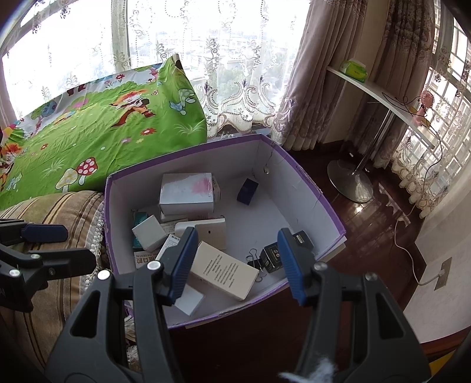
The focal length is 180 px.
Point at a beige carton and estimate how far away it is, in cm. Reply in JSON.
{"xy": [224, 270], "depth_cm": 23.4}
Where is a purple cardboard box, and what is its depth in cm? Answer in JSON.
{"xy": [309, 183], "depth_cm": 27.8}
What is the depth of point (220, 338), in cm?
55.3
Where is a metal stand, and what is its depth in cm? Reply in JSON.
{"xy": [350, 183], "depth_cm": 116.3}
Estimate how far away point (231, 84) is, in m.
0.895
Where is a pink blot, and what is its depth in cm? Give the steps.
Pixel: (202, 186)
Edge pixels: (192, 185), (211, 185)
Span in pixels = 211 − 192 = 19 px
Physical span ≈ 3.2 cm
Distance = focal length × physical span / span in pixels = 180 × 3.2 / 19 = 30.3 cm
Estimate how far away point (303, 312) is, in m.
0.649
